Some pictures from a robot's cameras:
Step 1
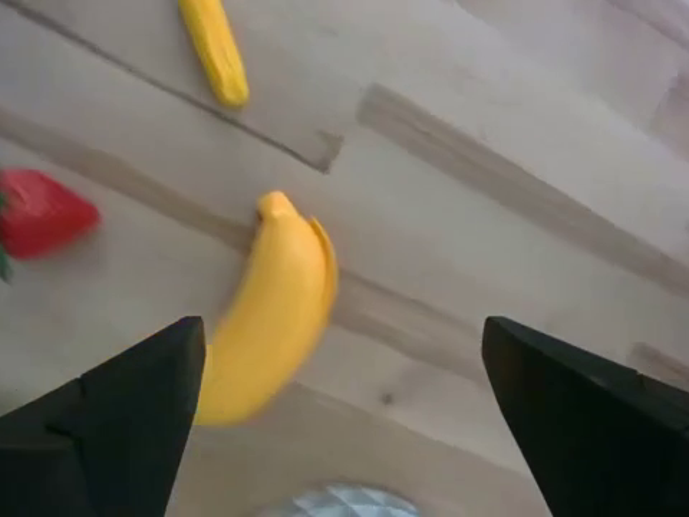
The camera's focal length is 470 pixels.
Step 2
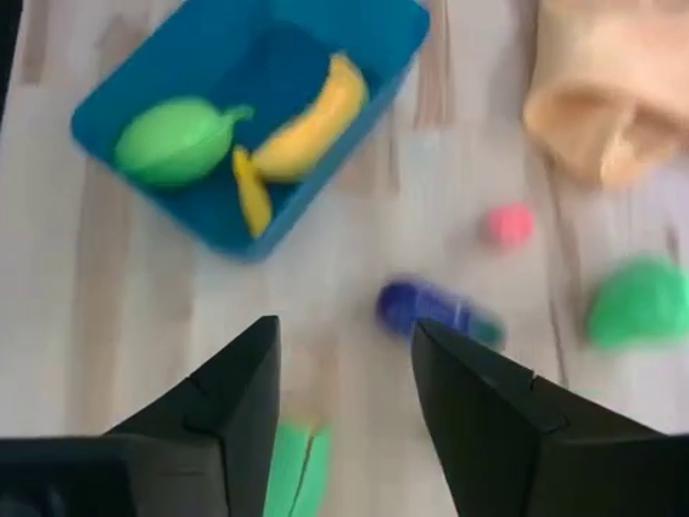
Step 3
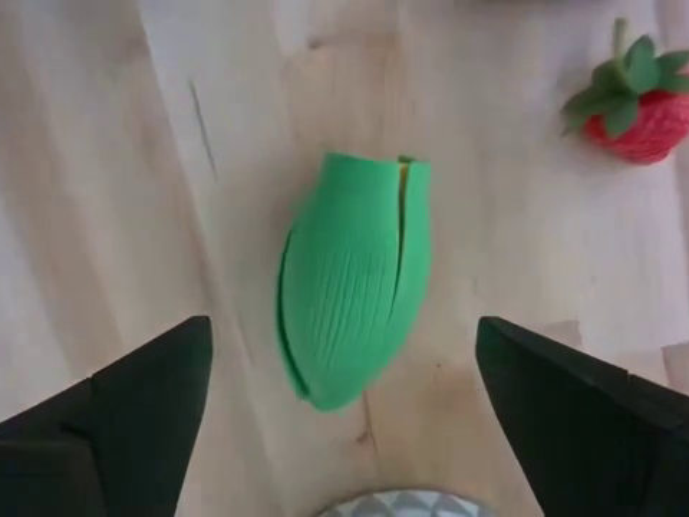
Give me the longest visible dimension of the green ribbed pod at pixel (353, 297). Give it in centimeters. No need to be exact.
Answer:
8
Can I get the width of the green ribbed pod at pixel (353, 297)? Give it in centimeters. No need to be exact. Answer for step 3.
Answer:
5
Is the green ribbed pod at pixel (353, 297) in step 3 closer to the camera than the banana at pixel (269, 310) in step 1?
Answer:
Yes
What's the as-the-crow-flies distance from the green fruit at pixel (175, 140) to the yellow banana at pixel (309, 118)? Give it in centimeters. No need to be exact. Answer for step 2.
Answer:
8
